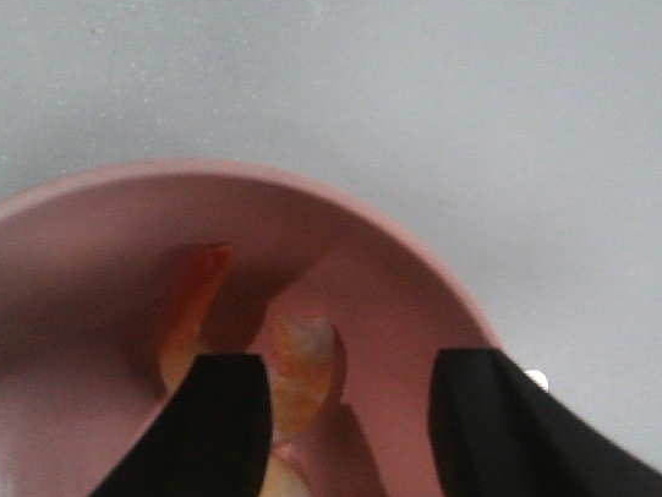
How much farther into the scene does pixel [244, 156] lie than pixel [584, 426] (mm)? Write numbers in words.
seventy-nine millimetres
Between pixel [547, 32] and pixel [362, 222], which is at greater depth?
pixel [547, 32]
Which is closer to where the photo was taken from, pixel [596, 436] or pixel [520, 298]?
pixel [596, 436]
